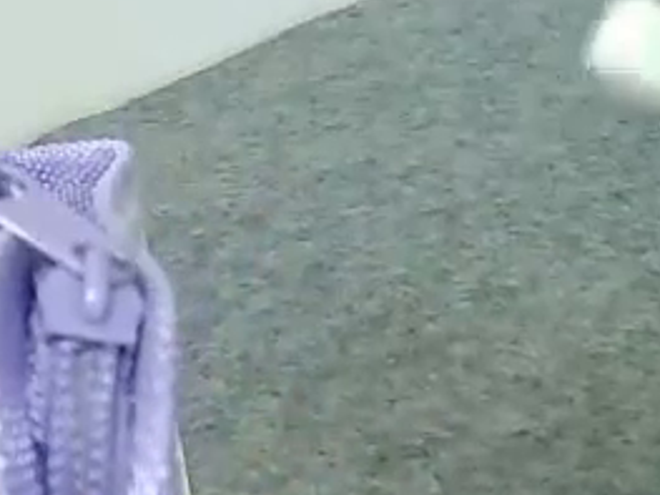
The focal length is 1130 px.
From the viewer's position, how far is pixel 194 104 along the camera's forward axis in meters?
0.639

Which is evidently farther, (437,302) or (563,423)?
(437,302)

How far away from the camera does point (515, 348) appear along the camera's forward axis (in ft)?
1.500

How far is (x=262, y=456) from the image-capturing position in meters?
0.406

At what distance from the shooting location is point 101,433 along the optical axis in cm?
11.3

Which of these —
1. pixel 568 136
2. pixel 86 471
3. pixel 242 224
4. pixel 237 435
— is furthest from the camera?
pixel 568 136

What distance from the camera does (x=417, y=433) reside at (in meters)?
0.417

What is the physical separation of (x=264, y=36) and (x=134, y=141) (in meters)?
0.142

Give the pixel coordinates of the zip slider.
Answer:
(76, 232)

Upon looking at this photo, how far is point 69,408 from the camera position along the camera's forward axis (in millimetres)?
115

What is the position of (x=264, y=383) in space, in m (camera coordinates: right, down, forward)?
(-0.025, 0.052, 0.440)

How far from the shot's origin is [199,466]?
0.401 metres

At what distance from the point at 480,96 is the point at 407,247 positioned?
0.489 ft

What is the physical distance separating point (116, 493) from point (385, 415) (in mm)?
318

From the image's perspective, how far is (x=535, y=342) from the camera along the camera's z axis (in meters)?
0.460

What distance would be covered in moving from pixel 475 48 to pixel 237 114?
148mm

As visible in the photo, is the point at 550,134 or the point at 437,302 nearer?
the point at 437,302

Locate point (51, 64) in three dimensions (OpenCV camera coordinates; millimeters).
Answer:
(-148, -99, 604)
